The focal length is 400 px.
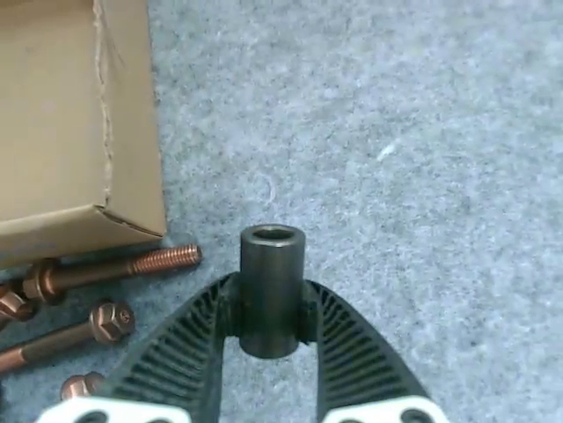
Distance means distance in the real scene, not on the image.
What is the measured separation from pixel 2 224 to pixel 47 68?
4.22 inches

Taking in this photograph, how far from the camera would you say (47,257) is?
0.569 ft

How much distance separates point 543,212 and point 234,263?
0.131m

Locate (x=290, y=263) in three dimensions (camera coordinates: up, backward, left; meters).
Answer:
(-0.014, -0.109, 0.000)

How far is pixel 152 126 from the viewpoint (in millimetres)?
183

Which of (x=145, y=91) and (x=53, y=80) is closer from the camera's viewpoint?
(x=145, y=91)

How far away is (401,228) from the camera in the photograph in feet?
0.555

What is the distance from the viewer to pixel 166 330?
96 millimetres

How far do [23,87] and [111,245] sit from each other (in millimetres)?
104

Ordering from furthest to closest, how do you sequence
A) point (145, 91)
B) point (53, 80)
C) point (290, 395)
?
point (53, 80), point (145, 91), point (290, 395)

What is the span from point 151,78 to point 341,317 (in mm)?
151

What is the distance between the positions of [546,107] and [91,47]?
0.719 feet

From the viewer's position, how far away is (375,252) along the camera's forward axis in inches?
6.62

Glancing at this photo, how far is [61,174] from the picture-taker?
19.1cm

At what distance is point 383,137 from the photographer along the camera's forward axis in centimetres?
17.8

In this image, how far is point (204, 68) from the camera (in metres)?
0.196

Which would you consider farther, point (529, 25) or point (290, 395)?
point (529, 25)

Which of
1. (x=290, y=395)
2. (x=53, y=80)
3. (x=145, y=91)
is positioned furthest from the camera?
(x=53, y=80)

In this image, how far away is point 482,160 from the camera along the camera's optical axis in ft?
0.561

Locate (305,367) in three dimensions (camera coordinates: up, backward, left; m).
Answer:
(-0.063, -0.161, -0.006)

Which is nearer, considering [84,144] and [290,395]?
[290,395]

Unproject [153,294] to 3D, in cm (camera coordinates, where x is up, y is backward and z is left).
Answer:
(-3.7, -17.6, 6.1)

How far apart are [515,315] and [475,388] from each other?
3.3 centimetres
